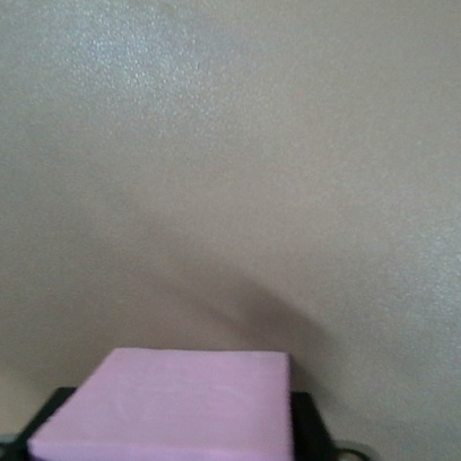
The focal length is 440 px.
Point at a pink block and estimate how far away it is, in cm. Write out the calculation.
Location: (176, 435)
Endpoints: (35, 434), (290, 434)
Apparent size = 290 - 35 = 255 px
Actual size: about 6.4 cm
Distance from the camera = focal length * actual size / apparent size = 440 * 6.4 / 255 = 11.0 cm
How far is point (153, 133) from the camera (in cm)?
14.8
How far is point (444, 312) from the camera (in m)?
0.145
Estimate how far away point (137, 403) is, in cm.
12.1
